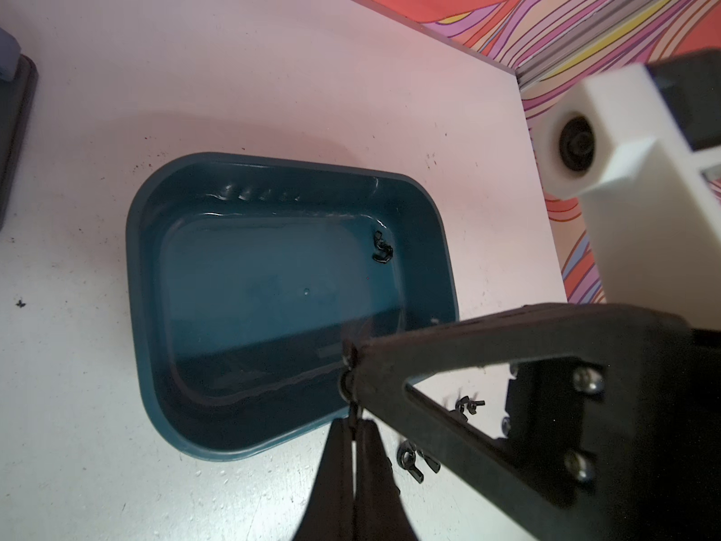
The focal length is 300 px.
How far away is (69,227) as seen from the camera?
183 mm

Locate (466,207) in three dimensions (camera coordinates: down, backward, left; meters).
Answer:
(-0.083, -0.429, -0.150)

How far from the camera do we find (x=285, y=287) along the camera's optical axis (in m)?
0.255

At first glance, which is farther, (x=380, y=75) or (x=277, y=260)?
(x=380, y=75)

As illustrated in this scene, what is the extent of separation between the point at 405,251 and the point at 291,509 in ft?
0.767

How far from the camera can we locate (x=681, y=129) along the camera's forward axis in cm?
9.3

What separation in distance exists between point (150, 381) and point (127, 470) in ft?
0.267

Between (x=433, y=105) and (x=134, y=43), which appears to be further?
(x=433, y=105)

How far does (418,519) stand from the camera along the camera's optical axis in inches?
11.91

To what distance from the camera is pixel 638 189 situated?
104 mm

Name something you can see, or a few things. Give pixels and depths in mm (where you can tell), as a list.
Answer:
- loose wing nut (382, 251): 321 mm
- small black wing nut (348, 382): 106 mm
- storage box (145, 305)

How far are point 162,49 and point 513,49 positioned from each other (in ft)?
1.969

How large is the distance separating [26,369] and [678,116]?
0.307 meters

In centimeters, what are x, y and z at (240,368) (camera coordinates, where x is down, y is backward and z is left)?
(6.8, -22.5, 9.0)

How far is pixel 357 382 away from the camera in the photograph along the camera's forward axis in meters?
0.101

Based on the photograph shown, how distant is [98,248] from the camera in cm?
18.9

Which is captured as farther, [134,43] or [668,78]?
[134,43]

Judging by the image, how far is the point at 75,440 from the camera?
172mm
